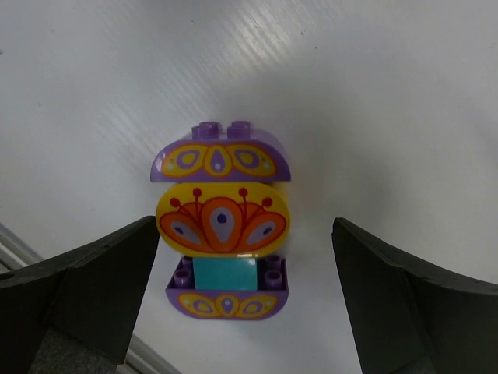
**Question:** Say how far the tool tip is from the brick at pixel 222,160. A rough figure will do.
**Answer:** 4 centimetres

